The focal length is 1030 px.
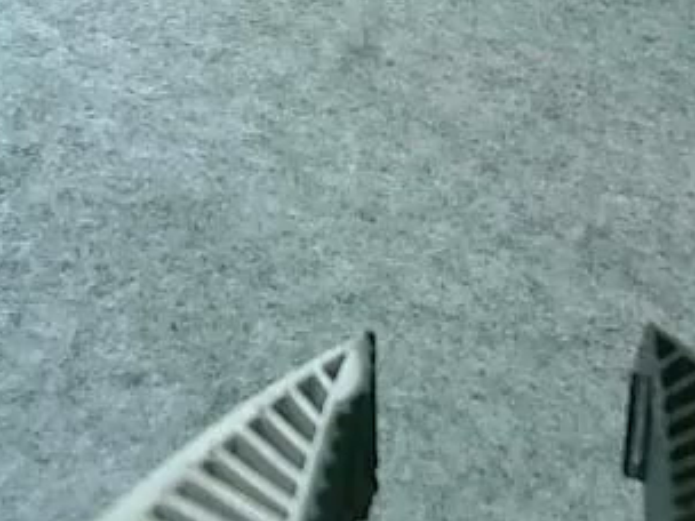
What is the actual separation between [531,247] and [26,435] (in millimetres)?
129

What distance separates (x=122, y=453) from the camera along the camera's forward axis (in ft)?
0.755

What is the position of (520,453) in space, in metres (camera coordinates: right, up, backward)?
(0.040, -0.045, -0.236)

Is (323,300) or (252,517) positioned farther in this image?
(323,300)

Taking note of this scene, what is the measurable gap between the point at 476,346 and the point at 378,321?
0.082ft

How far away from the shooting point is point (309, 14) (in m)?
0.322

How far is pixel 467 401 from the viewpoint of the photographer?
9.59 inches

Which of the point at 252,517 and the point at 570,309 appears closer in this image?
the point at 252,517

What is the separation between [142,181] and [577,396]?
4.89 inches

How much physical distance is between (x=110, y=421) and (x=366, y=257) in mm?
73

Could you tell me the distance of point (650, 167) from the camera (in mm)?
296

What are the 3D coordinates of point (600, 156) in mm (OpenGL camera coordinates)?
(75, 31, -297)

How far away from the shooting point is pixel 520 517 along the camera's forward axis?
0.745ft

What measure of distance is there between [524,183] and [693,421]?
0.181 meters

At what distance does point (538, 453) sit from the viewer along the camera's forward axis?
23.7 cm

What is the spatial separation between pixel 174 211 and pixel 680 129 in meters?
0.154

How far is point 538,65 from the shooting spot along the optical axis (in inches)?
12.54

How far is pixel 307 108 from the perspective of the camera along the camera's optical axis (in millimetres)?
296

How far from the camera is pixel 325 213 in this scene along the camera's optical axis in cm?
27.4

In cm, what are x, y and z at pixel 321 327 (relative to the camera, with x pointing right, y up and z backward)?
(-0.6, -1.6, -25.2)

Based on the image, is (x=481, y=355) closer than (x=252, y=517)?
No
